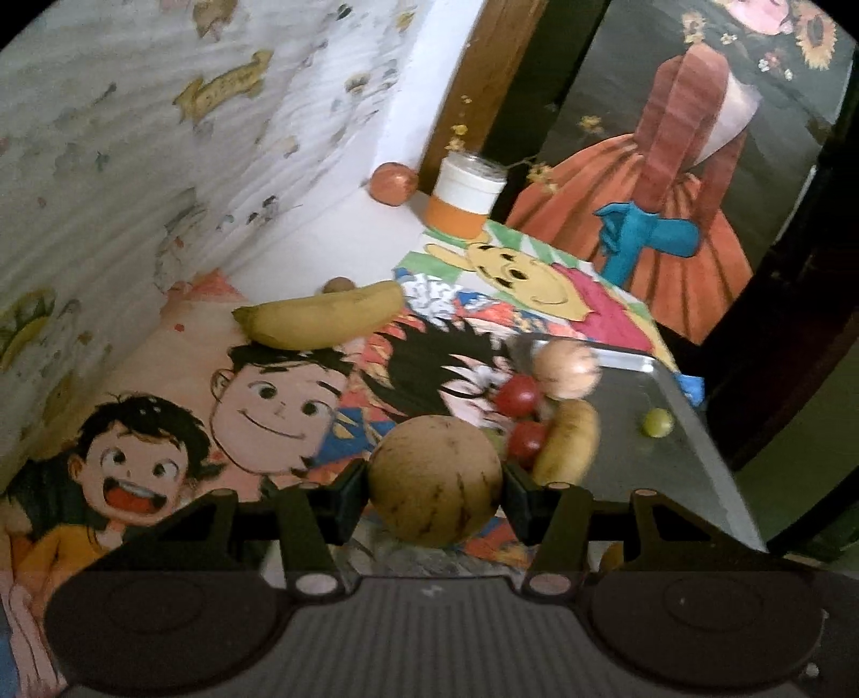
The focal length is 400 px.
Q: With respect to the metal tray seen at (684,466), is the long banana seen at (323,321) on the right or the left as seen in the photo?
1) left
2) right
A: 1
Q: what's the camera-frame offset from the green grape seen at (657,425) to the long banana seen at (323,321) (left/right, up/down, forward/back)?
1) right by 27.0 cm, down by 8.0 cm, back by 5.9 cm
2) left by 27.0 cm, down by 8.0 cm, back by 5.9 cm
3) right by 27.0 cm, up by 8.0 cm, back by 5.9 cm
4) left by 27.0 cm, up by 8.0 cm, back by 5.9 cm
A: 4
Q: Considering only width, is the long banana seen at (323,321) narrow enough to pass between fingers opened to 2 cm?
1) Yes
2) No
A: 2
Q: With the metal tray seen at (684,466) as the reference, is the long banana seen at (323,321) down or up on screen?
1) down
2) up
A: 2
